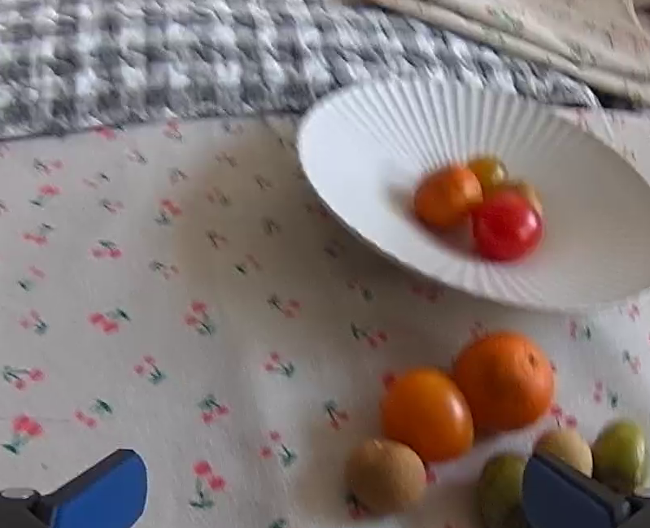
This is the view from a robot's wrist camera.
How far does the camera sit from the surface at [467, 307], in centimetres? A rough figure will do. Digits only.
29
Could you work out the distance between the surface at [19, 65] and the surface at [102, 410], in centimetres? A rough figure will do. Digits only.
26
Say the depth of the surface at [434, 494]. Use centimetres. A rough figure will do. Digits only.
21
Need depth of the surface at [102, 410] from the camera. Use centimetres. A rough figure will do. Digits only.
23
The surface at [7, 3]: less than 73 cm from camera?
yes
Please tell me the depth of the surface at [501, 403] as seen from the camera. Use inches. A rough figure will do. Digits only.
9
